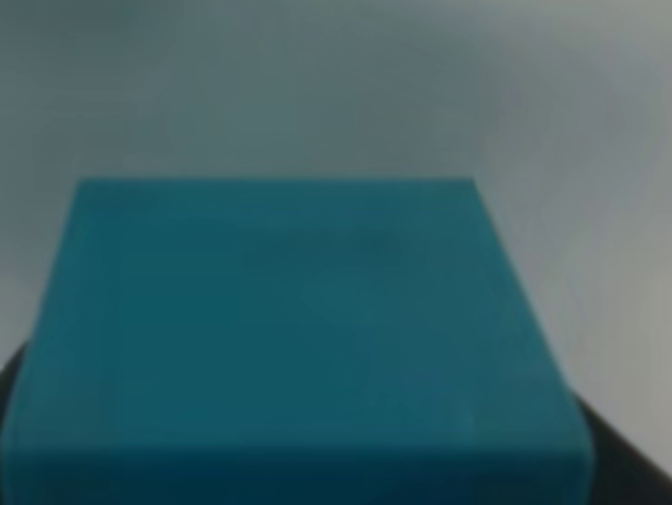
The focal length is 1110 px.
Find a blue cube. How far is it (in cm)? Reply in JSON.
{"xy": [268, 362], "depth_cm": 9.3}
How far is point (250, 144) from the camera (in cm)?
17.0
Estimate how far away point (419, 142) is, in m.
0.168
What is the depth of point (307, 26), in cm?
16.3
